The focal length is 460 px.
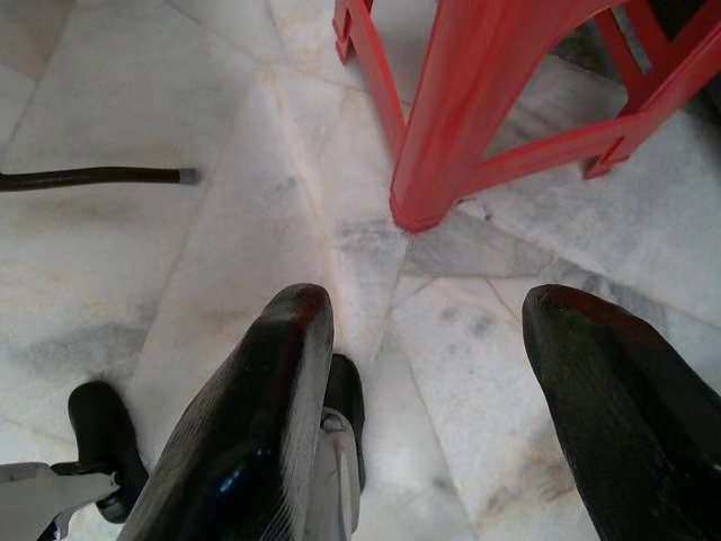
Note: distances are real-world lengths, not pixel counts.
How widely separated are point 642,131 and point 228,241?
0.584m

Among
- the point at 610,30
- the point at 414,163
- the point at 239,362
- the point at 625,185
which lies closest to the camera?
the point at 239,362

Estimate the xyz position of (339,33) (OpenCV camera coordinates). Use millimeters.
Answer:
(-33, -349, 681)

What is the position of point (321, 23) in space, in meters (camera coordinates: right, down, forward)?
(-0.066, -0.398, 0.743)

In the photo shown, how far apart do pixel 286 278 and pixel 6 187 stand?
36.9 centimetres

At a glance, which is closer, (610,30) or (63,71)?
(610,30)

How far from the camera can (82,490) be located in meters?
0.520

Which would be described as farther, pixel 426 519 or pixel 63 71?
pixel 63 71

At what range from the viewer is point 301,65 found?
0.732 metres

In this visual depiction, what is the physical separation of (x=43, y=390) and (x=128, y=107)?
0.451 metres

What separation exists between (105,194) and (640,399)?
2.579ft

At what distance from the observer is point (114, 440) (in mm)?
608

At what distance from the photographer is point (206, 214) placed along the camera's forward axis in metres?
0.695

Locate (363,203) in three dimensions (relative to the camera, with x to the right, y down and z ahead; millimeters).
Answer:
(3, -93, 692)

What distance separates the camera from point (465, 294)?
26.36 inches

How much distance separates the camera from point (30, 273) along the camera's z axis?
68.2 cm

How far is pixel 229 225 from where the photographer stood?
692 millimetres

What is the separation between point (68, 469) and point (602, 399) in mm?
645

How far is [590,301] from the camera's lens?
83 millimetres

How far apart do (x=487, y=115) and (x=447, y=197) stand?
0.573ft

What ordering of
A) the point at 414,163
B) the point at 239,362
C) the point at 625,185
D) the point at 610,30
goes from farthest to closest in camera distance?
the point at 625,185, the point at 610,30, the point at 414,163, the point at 239,362

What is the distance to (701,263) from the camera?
0.679 metres

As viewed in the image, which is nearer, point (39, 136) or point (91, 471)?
point (91, 471)
